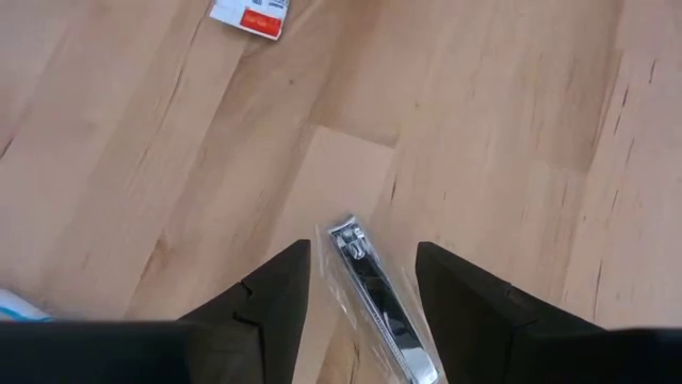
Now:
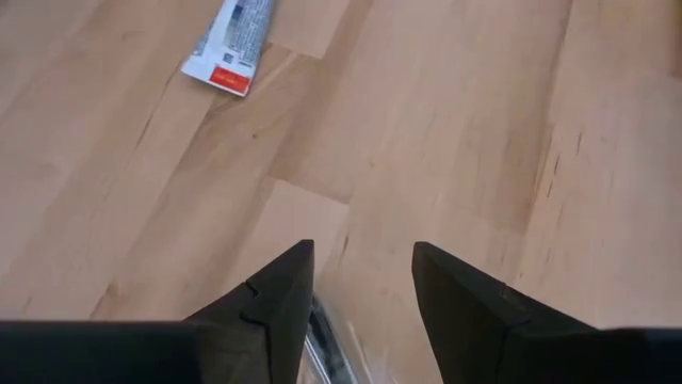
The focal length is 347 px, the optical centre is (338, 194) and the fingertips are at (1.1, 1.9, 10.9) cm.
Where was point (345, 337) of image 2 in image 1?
[397, 283]
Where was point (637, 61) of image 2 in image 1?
out of view
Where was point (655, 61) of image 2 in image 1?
out of view
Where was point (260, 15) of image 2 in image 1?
out of view
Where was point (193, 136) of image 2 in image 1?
[227, 84]
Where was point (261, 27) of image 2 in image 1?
out of view
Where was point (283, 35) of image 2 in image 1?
out of view
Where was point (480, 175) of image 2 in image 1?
[536, 113]
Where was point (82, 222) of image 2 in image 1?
[126, 180]
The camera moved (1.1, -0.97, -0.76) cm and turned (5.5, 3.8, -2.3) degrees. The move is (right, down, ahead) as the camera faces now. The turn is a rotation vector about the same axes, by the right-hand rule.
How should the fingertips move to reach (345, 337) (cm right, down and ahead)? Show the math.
Same point in image 1: (397, 283)
Lens distortion: small
Without the rotation = (397, 283) rotated by (-5.5, -3.8, 2.3) degrees = (371, 320)
Parallax in x = 371 - 345 = 26 px
Pixels from centre = 371 - 338 = 33 px
Depth = (focal length * move right - pixels from centre * move ahead) / parallax = (347 * 1.1 - 33 * (-0.76)) / 26 = (381.7 - (-25.08)) / 26 = 406.78 / 26 = 15.6 cm
Right of the camera = (x - centre x) * depth / focal length = (345 - 338) * 15.6 / 347 = 0.3 cm
Down from the camera = (y - centre y) * depth / focal length = (337 - 194) * 15.6 / 347 = 6.4 cm
Offset = (right, down, depth) - fingertips = (0.3, 6.4, 15.6) - (1.1, 1.9, 10.9) = (-0.8, 4.5, 4.7) cm
Is that point where the fingertips would close? no
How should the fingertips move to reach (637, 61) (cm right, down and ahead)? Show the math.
Same point in image 1: out of view, so can't triangulate
Estimated depth: about 21.5 cm
Right of the camera: about 18.8 cm
Down from the camera: about -8.4 cm
Offset = (right, down, depth) - fingertips = (18.8, -8.4, 21.5) - (1.1, 1.9, 10.9) = (17.7, -10.3, 10.6) cm
Is that point where the fingertips would close? no
